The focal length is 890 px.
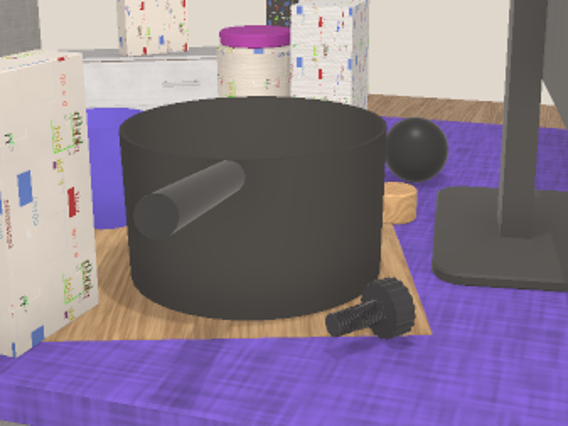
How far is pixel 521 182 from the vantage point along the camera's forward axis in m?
0.715

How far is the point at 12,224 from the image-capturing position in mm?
548

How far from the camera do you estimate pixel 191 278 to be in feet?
2.020

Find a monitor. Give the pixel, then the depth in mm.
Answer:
(560, 44), 590 mm

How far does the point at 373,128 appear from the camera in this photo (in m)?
0.698

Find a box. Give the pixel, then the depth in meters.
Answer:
(21,196), 0.551 meters

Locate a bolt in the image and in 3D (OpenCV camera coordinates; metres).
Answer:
(376, 312), at (0.059, 0.063, 0.575)

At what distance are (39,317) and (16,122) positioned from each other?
0.429 feet

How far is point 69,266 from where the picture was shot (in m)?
0.607

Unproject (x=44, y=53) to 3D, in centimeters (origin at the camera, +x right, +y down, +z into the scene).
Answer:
(-15.7, -10.5, 58.3)

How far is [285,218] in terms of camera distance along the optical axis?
0.593m

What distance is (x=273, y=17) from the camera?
2556mm

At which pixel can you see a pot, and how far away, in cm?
[275,211], 59.0 cm

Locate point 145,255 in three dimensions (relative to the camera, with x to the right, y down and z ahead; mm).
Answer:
(-98, 29, 639)

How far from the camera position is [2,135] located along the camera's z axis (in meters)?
0.528
